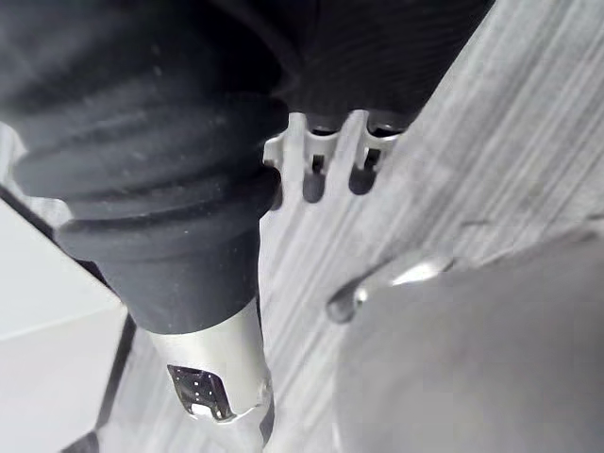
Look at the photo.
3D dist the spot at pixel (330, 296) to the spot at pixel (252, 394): 50.7 centimetres
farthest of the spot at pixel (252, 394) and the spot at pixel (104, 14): the spot at pixel (252, 394)
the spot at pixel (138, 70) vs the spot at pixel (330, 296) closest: the spot at pixel (138, 70)
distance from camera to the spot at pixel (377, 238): 51.6 centimetres
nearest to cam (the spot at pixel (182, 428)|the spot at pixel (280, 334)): the spot at pixel (280, 334)
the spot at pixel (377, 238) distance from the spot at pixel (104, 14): 51.3 centimetres
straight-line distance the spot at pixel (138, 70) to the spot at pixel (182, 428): 94.5 centimetres
